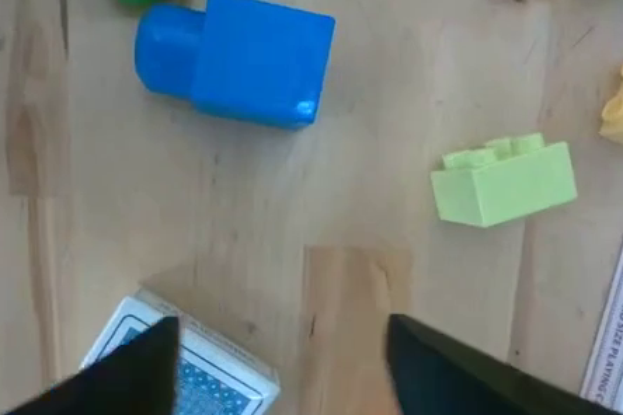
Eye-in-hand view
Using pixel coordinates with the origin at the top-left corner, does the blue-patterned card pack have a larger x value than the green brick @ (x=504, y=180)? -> no
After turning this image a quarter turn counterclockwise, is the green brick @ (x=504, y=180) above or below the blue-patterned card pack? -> above
